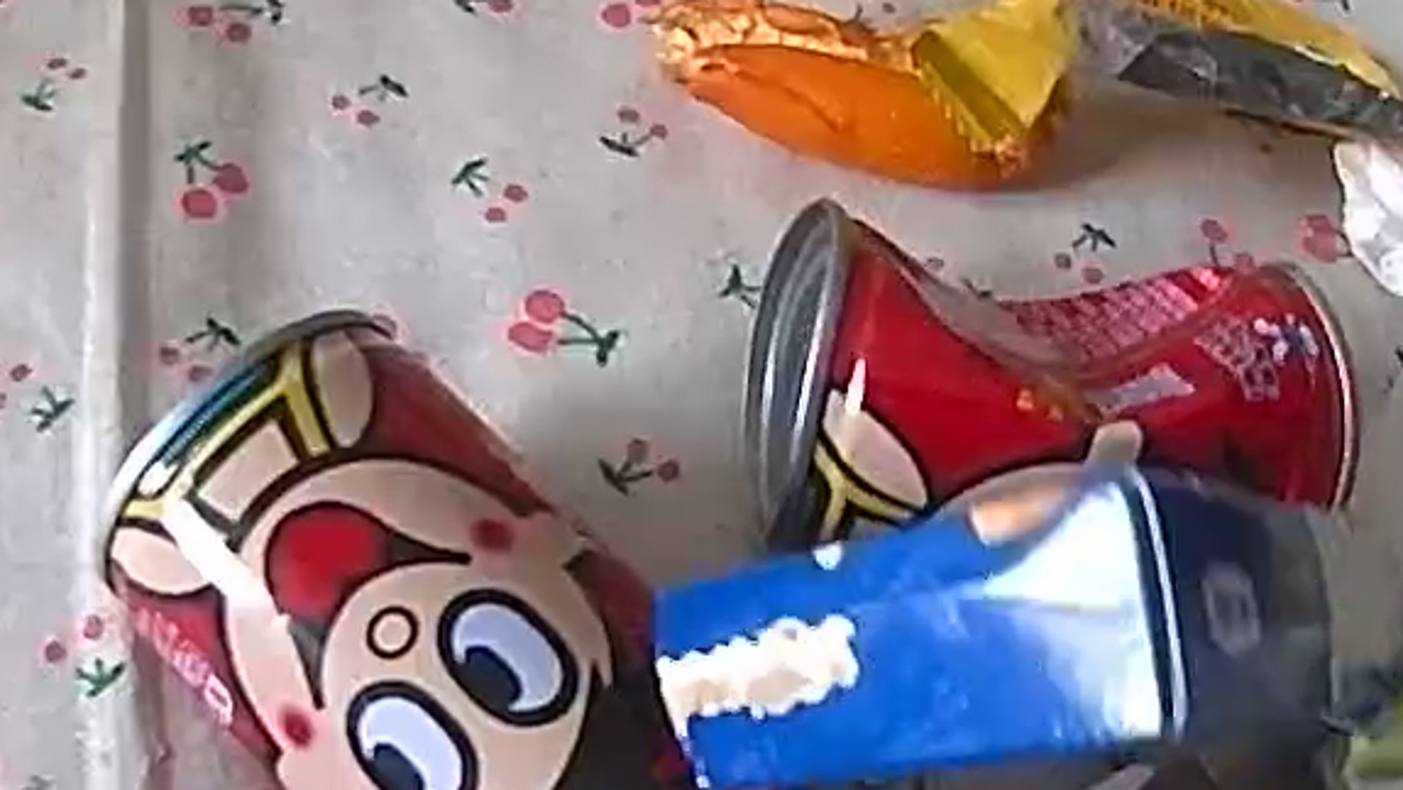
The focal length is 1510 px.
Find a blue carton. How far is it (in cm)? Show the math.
Position in the image: (1062, 615)
Edges: (979, 489), (1005, 762)
Size in the image = √((1005 - 979)² + (762 - 489)²) = 274 px
Physical size ≈ 2.7 cm
Distance = focal length × physical size / size in the image = 1510 × 2.7 / 274 = 14.9 cm
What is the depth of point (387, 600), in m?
0.163
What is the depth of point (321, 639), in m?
0.164
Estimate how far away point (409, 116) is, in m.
0.252
